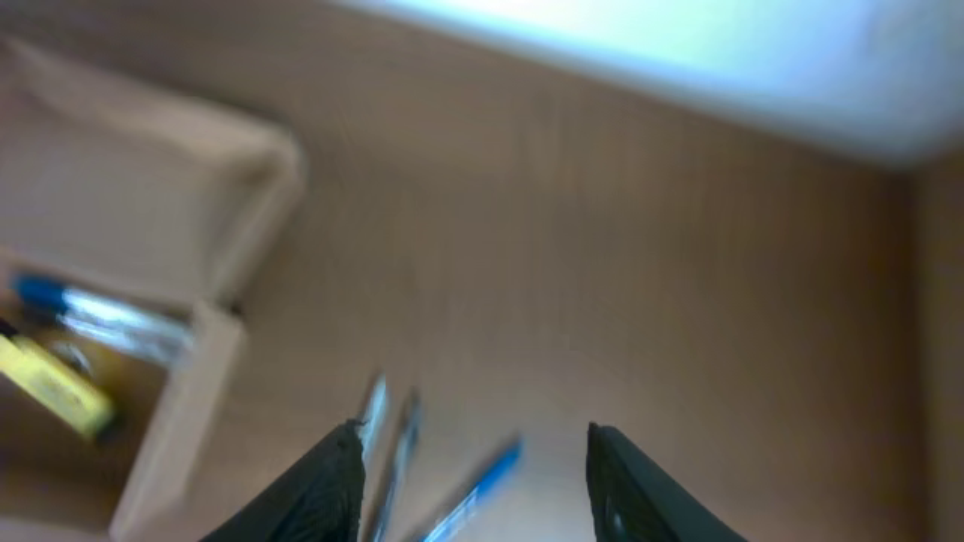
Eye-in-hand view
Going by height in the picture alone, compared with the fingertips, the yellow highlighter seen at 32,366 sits higher.
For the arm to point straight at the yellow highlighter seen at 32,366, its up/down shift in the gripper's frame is 125 mm down.
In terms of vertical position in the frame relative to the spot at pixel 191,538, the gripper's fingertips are further up.
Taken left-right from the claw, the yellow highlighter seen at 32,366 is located 302 mm to the left.
